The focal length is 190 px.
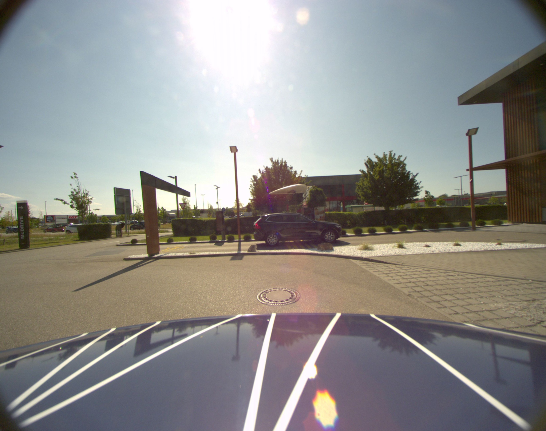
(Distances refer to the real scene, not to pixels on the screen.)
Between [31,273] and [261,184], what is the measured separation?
1310 cm

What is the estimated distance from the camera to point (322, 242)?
962 centimetres

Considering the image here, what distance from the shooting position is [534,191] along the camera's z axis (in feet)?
37.1

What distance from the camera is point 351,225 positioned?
57.8ft

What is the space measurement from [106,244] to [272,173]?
13.8 m

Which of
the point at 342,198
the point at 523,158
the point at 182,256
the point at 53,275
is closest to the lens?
the point at 53,275

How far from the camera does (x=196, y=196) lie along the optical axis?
5301 centimetres

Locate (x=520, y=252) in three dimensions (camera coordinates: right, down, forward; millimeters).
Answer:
(7632, 1092, 5938)

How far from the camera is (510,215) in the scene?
491 inches

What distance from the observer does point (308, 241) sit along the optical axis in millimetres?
9421

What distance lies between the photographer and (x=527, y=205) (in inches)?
457

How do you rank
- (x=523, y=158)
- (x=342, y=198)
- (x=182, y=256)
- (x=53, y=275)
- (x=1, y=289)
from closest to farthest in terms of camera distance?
(x=1, y=289) < (x=53, y=275) < (x=182, y=256) < (x=523, y=158) < (x=342, y=198)

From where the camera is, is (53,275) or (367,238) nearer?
(53,275)

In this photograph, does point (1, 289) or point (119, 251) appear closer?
point (1, 289)

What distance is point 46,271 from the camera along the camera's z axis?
6569mm

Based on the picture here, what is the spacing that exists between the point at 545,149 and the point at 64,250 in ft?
93.4

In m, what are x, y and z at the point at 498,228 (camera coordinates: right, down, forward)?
(13.92, 0.65, 11.90)

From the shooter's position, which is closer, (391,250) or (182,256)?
(391,250)

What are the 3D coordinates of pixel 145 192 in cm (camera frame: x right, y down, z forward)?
(-489, -94, 727)

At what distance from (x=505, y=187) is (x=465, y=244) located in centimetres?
885

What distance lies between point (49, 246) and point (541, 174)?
31229mm

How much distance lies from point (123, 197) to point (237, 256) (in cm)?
2650

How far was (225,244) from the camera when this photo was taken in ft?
38.1
